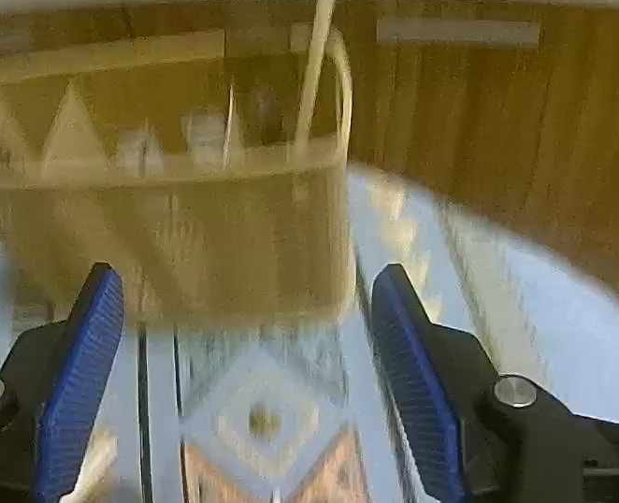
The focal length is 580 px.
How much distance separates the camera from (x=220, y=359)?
32.7cm

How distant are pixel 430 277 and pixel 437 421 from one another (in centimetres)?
26.3

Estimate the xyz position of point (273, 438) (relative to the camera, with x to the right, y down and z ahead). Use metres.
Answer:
(-0.017, 0.102, 0.300)

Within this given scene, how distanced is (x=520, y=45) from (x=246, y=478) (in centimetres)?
40.5

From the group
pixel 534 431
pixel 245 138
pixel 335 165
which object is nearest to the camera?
pixel 534 431

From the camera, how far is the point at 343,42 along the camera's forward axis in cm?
47.4

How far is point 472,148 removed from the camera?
0.57 meters

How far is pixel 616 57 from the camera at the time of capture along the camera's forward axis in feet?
1.50

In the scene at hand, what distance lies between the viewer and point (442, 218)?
1.190ft

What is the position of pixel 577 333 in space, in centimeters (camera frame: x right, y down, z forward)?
(15.9, 5.4, 31.5)

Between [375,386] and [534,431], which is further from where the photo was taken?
[375,386]

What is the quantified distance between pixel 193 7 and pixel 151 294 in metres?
0.28

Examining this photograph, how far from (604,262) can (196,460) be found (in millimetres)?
651

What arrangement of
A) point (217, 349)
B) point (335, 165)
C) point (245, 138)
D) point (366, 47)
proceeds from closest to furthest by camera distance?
point (335, 165)
point (245, 138)
point (217, 349)
point (366, 47)

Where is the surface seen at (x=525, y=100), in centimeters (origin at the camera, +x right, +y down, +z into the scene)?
(21.2, -13.7, 51.5)

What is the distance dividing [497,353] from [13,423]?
0.930ft

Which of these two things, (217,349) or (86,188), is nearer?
(86,188)

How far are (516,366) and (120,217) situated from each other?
225 mm

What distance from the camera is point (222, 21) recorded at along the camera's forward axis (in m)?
0.46

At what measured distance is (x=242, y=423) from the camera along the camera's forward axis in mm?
305

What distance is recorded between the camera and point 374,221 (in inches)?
14.44

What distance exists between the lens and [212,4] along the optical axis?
0.45 metres
